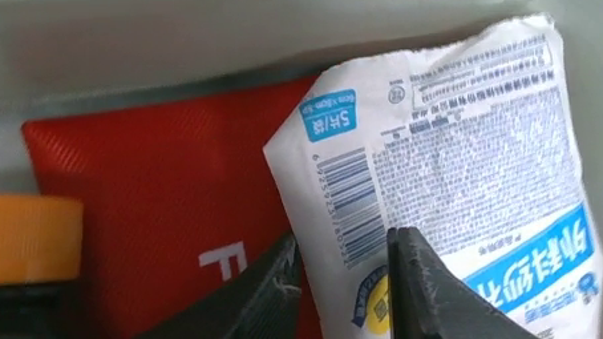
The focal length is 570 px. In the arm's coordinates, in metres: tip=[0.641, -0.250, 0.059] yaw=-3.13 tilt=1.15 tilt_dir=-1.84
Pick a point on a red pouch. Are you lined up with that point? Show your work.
Red pouch: at (162, 169)
Where the gripper would land if lowered straight down: (354, 241)
Offset right in the image ≈ -0.047 m
Offset up in the image ≈ 0.016 m
Image right, in the arm's axes = (cos(yaw), sin(yaw)) = (cos(-3.13), sin(-3.13)) = (-1.000, -0.012)
Image up, in the arm's axes = (-sin(yaw), cos(yaw)) = (0.012, -1.000)
Move = offset right × image right + offset up × image up = -0.047 × (-1.000, -0.012) + 0.016 × (0.012, -1.000) = (0.047, -0.015) m
Target = tip + move = (0.641, -0.250) + (0.047, -0.015) = (0.688, -0.265) m
Length of the move = √(0.047² + (-0.015)²) = 0.049 m
Lined up (within 0.02 m)? 0.049 ≥ 0.02, so no
